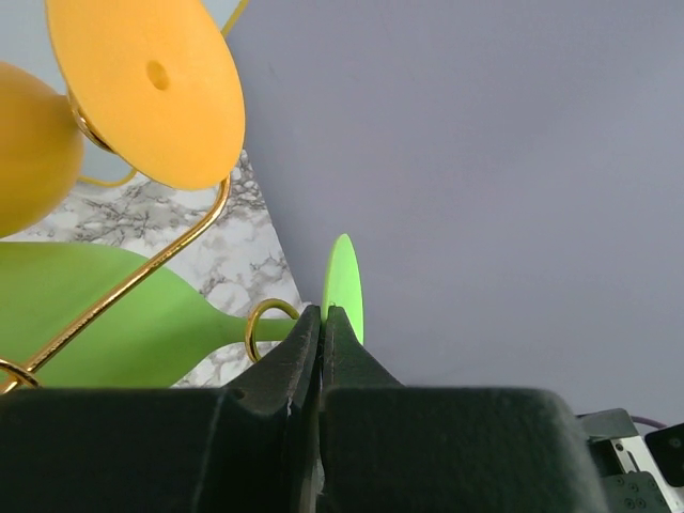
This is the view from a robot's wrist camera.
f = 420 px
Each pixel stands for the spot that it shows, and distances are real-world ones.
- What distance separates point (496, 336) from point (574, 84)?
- 38.6 centimeters
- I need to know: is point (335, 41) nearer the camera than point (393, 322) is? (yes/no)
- Yes
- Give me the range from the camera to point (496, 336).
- 68.9 centimeters
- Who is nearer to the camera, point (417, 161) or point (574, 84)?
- Point (574, 84)
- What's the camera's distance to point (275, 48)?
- 64.2 centimeters
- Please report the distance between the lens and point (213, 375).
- 56.2 centimeters
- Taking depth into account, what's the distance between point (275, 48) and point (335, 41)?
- 10.1 centimeters
